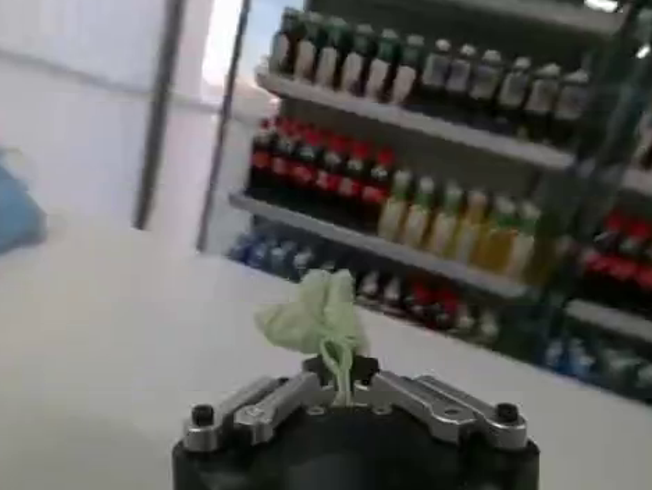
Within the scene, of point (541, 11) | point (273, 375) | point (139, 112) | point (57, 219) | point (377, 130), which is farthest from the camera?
point (139, 112)

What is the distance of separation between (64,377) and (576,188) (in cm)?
119.5

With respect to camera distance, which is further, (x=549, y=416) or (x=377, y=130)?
(x=377, y=130)

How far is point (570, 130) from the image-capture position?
1.240 meters

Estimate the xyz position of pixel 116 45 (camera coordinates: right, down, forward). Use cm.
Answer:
(-93.0, -88.3, 200.5)

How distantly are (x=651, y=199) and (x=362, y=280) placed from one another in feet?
3.016

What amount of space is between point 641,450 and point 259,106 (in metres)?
1.622

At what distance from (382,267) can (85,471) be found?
4.345ft

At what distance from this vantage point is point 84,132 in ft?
6.958

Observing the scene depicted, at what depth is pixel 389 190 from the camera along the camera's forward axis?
1322 mm

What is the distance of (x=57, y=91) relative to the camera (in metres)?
2.104

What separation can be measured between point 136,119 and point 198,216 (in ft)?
1.692

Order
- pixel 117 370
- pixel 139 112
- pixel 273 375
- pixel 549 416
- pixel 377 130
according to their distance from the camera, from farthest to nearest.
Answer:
1. pixel 139 112
2. pixel 377 130
3. pixel 549 416
4. pixel 273 375
5. pixel 117 370

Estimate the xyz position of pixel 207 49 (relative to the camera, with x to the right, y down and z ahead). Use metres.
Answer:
(-0.508, -0.838, 1.962)

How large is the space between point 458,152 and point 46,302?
1346mm

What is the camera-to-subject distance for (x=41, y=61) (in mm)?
2089

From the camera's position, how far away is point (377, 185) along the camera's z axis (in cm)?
132.2

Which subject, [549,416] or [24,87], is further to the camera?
[24,87]

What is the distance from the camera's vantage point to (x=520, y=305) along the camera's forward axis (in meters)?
1.266

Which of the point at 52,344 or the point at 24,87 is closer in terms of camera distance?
the point at 52,344

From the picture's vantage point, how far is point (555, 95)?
1.223 meters

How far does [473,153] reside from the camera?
1515mm

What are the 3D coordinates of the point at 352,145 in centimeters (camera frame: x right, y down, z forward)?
(8.0, -30.4, 141.3)
